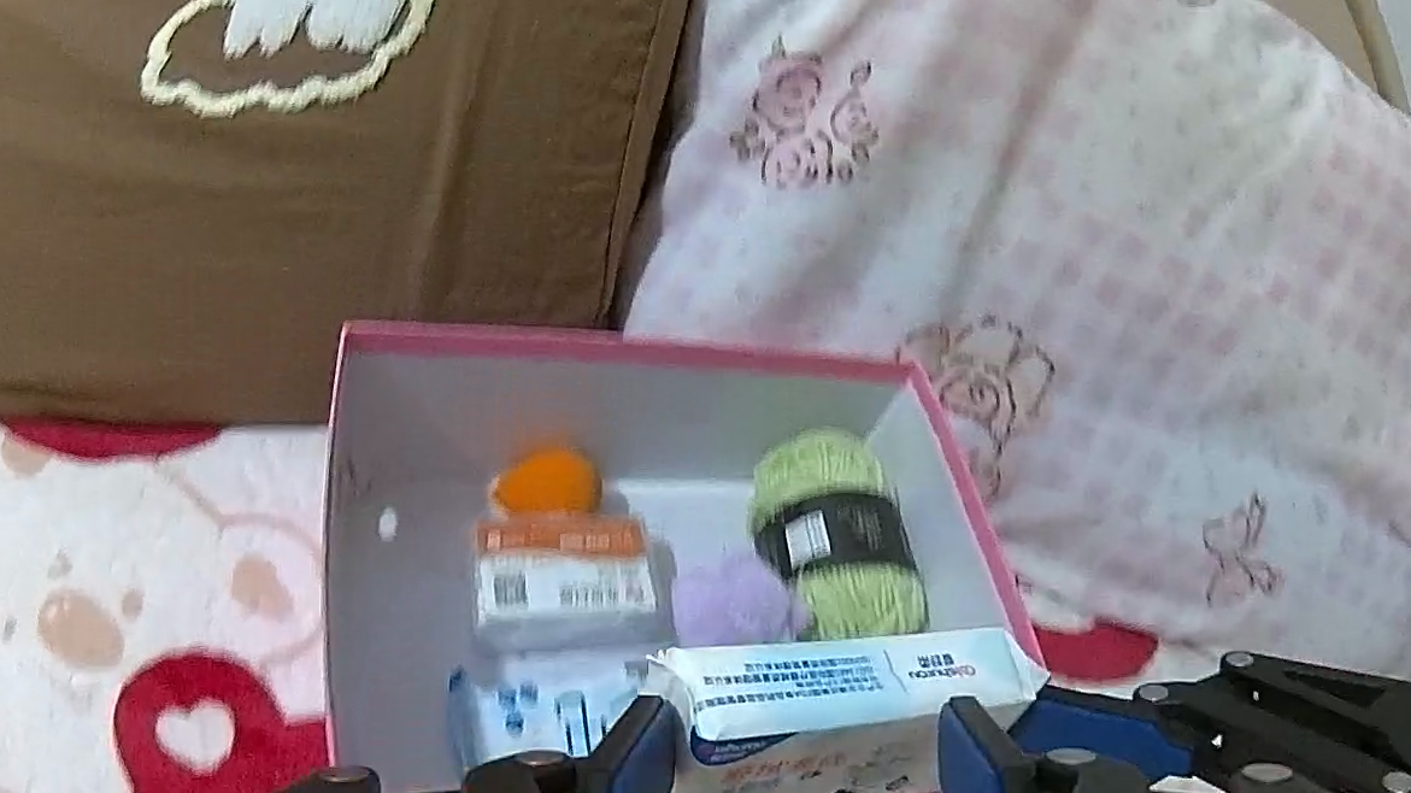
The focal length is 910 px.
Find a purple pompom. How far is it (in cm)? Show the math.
Position in the image: (732, 608)
Edges: (671, 602), (796, 596)
Apparent size = sqrt((796 - 671)^2 + (602 - 596)^2) = 125 px
Physical size: about 5.6 cm
Distance = focal length * physical size / apparent size = 910 * 5.6 / 125 = 40.8 cm
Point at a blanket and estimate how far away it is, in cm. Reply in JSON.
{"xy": [70, 665], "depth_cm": 30.0}
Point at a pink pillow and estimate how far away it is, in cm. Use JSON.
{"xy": [1093, 184], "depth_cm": 42.9}
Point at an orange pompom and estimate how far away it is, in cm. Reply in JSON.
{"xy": [552, 483], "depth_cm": 42.3}
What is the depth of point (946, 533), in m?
0.44
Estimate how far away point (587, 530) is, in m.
0.42
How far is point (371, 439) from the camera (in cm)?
39.0
